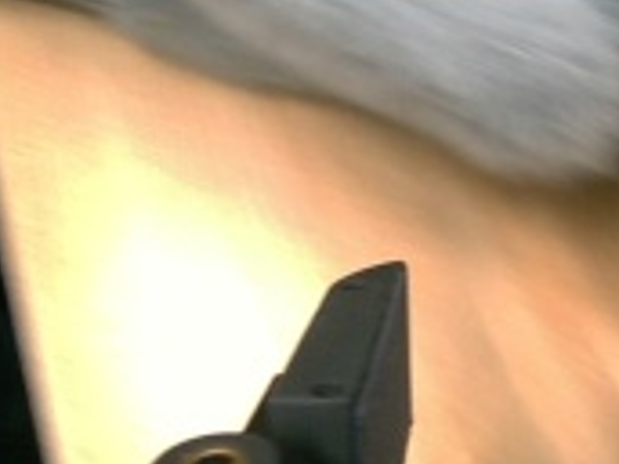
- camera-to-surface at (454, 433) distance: 121 mm
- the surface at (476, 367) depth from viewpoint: 126 mm
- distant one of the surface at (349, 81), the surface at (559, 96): the surface at (349, 81)
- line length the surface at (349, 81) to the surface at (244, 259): 37 mm
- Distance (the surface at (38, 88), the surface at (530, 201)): 108 mm
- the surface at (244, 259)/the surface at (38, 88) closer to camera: the surface at (244, 259)
